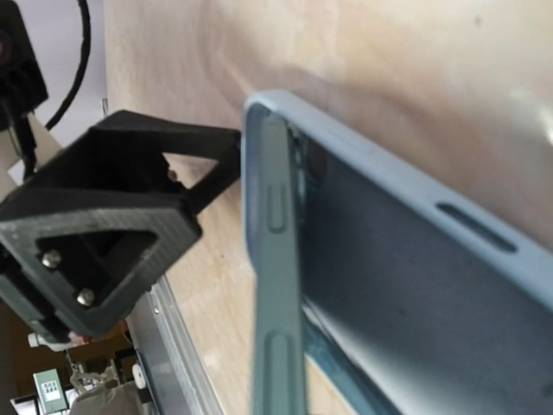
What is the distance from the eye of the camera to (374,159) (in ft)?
0.32

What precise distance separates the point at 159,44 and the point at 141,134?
0.430 ft

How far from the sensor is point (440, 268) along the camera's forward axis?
9.5cm

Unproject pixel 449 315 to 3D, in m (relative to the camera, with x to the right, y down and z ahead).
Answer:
(0.040, 0.024, 0.095)

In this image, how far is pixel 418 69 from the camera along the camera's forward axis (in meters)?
0.10

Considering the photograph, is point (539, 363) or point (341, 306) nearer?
point (539, 363)

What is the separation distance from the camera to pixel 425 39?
0.09 meters

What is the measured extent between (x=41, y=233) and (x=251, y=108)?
8.6 centimetres

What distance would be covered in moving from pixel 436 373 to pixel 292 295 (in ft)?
0.17

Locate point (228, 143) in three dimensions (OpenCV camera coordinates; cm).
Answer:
(-1.7, -2.6, 17.3)

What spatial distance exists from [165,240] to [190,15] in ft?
0.46

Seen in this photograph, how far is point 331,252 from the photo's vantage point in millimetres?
135

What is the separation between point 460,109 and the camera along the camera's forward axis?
8.7 cm

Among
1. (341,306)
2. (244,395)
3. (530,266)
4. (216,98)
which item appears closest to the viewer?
(530,266)

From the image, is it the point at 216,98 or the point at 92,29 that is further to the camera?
the point at 92,29

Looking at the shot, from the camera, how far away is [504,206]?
8.1cm

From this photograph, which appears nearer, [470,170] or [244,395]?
[470,170]

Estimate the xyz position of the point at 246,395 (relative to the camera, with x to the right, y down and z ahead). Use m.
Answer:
(-0.016, 0.115, 0.258)

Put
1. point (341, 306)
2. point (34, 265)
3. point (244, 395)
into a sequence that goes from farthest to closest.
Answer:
point (244, 395), point (34, 265), point (341, 306)

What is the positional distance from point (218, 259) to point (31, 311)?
0.11 metres

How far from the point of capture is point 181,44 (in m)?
0.24

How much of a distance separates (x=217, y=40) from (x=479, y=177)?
0.15 m

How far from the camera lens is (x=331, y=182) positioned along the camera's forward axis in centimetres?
13.0
